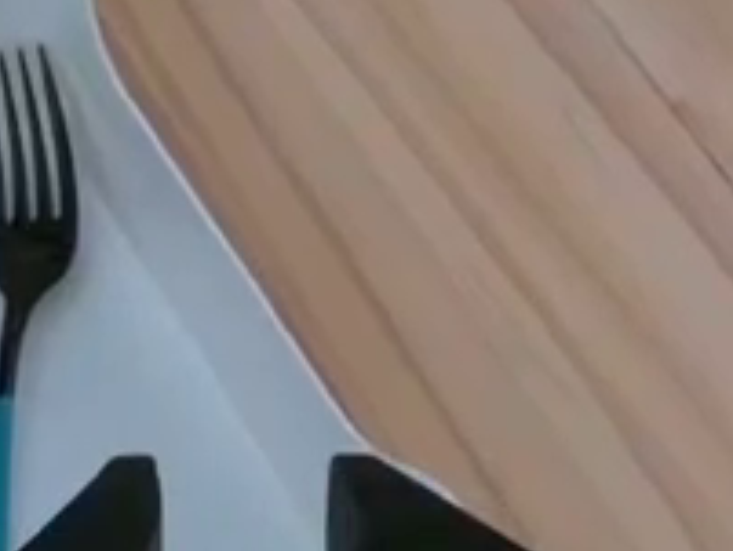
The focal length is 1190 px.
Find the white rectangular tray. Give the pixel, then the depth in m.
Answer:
[195,421], 0.310 m

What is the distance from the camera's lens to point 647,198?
37.1cm

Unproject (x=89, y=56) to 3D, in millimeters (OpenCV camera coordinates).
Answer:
(-73, -58, 306)

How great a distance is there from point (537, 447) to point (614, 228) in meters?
0.074

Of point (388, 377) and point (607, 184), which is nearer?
point (388, 377)

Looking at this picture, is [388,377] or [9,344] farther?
[388,377]

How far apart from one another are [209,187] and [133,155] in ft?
0.114

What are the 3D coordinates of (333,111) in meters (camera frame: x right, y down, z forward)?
(-0.011, -0.049, 0.364)

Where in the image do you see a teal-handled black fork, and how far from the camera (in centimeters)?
(5,286), 30.7 centimeters

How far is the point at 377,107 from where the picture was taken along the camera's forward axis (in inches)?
14.46

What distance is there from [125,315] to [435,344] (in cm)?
8.6

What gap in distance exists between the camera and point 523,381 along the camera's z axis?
337 mm

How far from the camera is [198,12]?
0.372m

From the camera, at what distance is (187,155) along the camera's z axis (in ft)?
1.143

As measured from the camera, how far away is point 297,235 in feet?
1.126

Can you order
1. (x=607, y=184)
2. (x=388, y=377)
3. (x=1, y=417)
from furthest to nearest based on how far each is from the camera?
(x=607, y=184), (x=388, y=377), (x=1, y=417)

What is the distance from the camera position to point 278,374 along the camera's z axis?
0.291 meters

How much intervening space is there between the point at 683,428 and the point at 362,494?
0.258m

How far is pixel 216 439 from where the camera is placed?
0.309 metres
